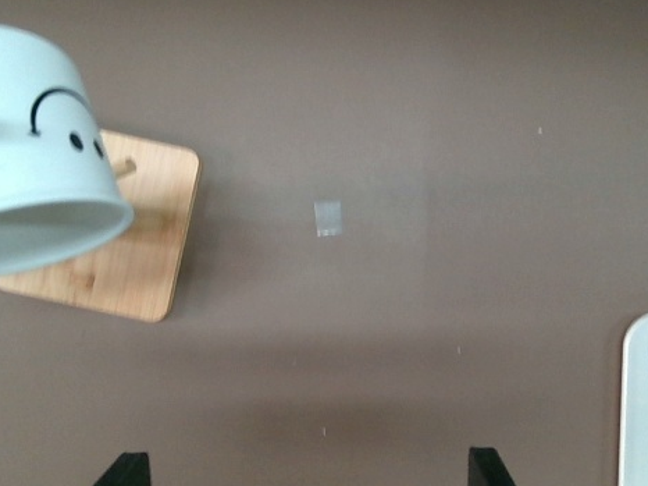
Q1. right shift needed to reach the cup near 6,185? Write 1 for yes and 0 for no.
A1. 0

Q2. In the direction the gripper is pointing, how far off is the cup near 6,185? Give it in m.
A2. Still 0.055 m.

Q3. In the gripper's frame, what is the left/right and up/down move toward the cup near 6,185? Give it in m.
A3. The gripper should go 0.124 m to the left and 0.086 m up.

